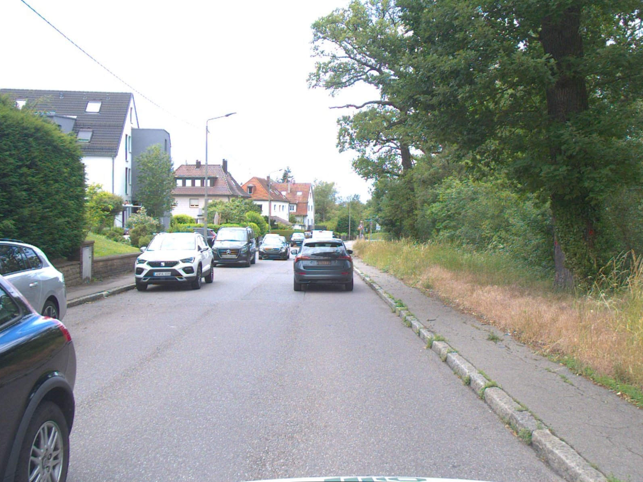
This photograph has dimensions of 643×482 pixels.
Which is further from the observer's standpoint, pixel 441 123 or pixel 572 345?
pixel 441 123

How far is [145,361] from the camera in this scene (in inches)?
331

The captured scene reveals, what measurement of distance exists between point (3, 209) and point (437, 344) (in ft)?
33.3

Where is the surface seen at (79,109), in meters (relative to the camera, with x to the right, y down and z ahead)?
(-22.21, -11.50, 60.36)

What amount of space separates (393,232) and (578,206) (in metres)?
43.2

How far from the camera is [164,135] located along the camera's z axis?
62.4 metres

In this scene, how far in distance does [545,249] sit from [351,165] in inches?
1282

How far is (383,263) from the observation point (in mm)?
30446

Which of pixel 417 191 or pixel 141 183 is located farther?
pixel 141 183

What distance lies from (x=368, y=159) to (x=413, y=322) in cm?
3873

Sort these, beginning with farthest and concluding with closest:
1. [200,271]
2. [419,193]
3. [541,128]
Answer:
[419,193]
[200,271]
[541,128]

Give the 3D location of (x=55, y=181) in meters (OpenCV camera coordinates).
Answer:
(-6.88, -1.46, 17.00)

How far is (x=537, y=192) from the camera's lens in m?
14.2

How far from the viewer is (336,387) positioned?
693cm

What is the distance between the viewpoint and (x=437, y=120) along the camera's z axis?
13845mm

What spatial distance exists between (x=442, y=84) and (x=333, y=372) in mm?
7925

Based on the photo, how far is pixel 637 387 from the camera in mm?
6472

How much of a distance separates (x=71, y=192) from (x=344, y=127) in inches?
1353

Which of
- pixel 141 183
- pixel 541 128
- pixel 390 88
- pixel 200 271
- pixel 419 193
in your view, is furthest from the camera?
pixel 141 183

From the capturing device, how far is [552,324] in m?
9.02

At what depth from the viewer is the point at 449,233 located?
3389 centimetres

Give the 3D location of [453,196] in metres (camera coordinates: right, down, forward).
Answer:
(7.04, -2.28, 34.38)

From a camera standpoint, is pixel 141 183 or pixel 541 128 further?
pixel 141 183
